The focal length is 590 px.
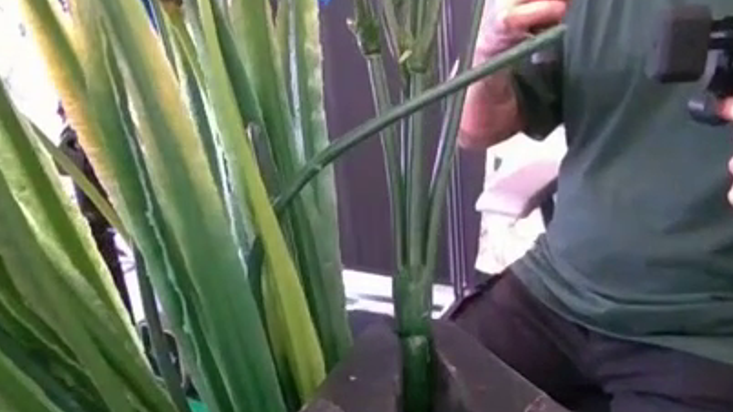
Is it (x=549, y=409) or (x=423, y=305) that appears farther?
(x=423, y=305)

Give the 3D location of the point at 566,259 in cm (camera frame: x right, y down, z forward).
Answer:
(25.7, 7.0, 76.1)

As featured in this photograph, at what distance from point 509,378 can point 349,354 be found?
2.4 centimetres

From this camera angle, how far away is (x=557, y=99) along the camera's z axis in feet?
2.456

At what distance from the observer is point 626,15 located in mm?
671

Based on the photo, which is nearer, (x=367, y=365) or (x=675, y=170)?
(x=367, y=365)

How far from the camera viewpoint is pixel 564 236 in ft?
2.543

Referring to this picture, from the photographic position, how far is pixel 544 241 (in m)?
0.821

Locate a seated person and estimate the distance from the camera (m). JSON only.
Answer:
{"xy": [664, 188], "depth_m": 0.665}

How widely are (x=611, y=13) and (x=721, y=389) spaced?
42.9 centimetres

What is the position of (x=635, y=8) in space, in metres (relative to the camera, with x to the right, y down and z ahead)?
(0.294, -0.215, 0.662)

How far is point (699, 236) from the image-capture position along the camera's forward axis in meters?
0.644

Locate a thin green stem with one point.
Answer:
(412, 372)

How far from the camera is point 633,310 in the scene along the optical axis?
68.3 centimetres

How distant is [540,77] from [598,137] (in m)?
0.101

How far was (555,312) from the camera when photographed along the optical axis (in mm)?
757

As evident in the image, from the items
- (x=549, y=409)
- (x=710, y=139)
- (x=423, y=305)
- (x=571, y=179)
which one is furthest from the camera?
(x=571, y=179)

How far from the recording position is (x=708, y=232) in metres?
0.640

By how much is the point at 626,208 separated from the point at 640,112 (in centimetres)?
11.1
